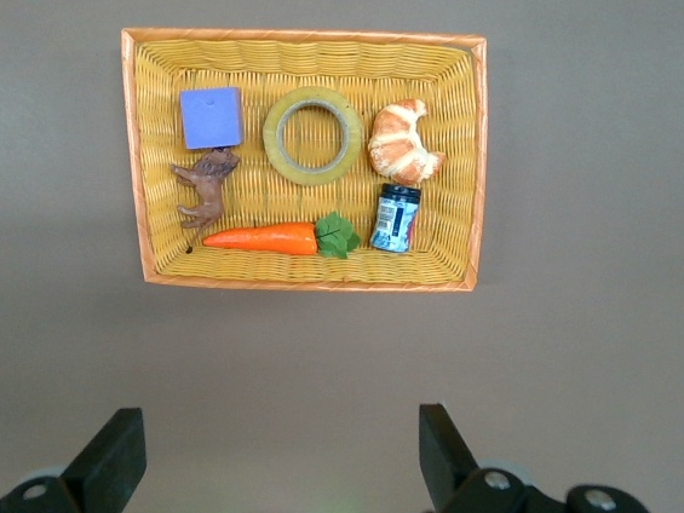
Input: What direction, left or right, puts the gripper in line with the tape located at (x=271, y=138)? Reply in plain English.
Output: To center on the tape located at (x=271, y=138), the arm must translate left.
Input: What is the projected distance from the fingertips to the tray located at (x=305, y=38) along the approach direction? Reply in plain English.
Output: The fingertips would come level with the tray located at (x=305, y=38) after a forward move of 0.357m.
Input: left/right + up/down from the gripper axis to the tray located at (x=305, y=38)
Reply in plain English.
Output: The sideways and vertical offset from the gripper's axis to the tray located at (x=305, y=38) is 0.005m right and 0.235m up.
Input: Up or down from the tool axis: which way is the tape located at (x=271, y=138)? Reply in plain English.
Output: In the gripper's frame, the vertical direction toward the tape located at (x=271, y=138) is up.
